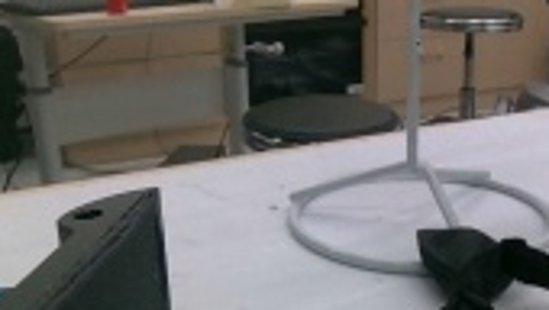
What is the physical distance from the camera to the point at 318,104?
1.489 m

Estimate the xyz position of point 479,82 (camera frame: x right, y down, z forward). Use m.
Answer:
(0.967, -0.342, 3.227)

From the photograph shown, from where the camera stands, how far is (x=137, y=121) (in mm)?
2008

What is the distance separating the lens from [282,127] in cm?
132.3

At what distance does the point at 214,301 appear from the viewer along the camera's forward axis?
284 millimetres

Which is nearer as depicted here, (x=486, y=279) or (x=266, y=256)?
(x=486, y=279)

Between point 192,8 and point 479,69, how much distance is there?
78.44 inches

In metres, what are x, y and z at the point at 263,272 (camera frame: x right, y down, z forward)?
(-0.004, 0.052, 0.308)

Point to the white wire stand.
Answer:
[418,17]

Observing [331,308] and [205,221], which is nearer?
[331,308]

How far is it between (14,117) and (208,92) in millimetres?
970

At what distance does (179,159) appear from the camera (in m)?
2.615

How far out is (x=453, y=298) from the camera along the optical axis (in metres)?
0.246

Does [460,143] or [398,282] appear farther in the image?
[460,143]

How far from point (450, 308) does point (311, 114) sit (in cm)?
117.3

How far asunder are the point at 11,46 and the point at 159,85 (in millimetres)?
902

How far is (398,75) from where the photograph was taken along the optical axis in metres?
3.046

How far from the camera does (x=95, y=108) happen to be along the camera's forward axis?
6.287ft
